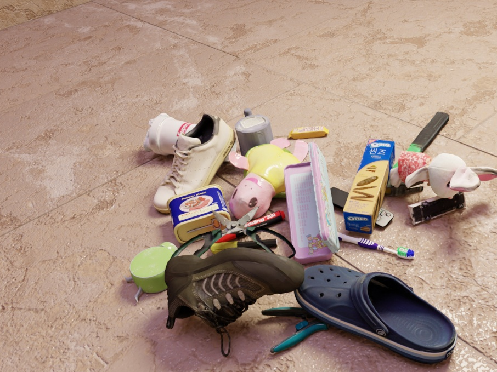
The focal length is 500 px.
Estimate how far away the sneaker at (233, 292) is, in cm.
75.0
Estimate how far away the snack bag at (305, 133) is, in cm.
122.7
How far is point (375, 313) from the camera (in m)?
0.698
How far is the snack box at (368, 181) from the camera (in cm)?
96.6
